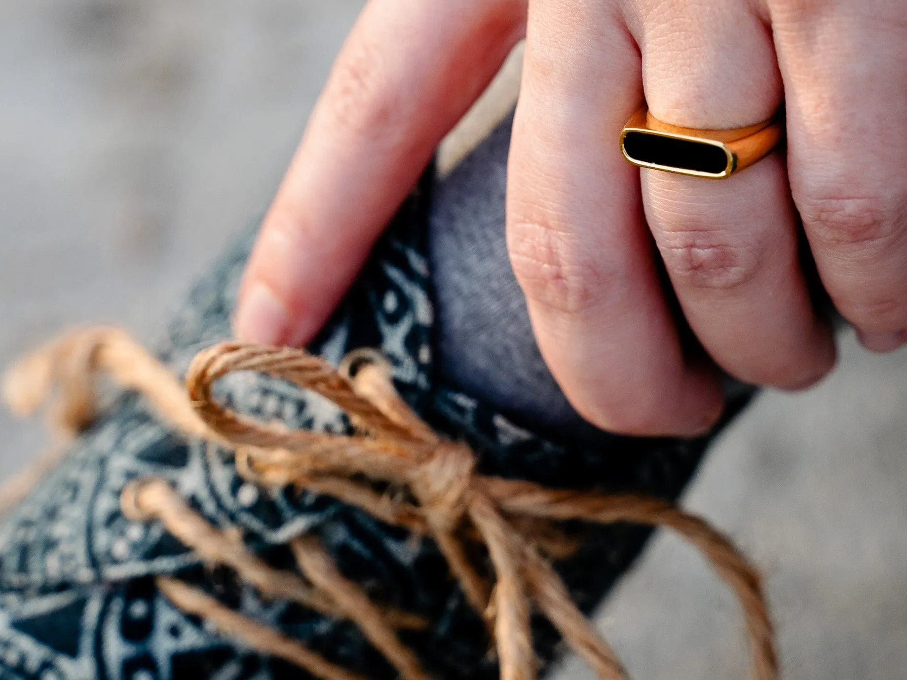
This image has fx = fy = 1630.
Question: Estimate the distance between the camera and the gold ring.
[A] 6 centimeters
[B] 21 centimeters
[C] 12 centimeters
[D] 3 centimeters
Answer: [B] 21 centimeters

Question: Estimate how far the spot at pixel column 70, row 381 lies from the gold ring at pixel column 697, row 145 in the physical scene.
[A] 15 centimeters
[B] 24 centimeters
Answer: [A] 15 centimeters

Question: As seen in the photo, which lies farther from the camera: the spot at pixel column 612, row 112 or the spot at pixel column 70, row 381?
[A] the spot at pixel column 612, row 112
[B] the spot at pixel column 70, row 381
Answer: [B] the spot at pixel column 70, row 381

